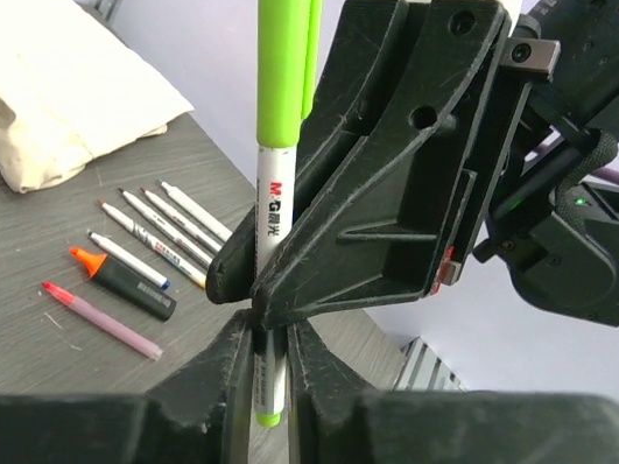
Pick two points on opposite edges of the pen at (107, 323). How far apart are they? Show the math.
Real size ≈ 10.4 cm
Opposite edges: (43, 284), (160, 356)
Size in pixels = sqrt((160 - 43)^2 + (356 - 284)^2) = 137 px
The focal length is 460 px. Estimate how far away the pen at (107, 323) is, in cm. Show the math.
Distance from the camera = focal length * real size / size in pixels = 460 * 10.4 / 137 = 34.9 cm
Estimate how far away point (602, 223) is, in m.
0.219
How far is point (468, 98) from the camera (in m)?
0.148
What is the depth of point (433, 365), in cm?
66.0
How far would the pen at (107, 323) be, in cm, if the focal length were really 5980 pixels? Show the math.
Distance from the camera = focal length * real size / size in pixels = 5980 * 10.4 / 137 = 454.0 cm
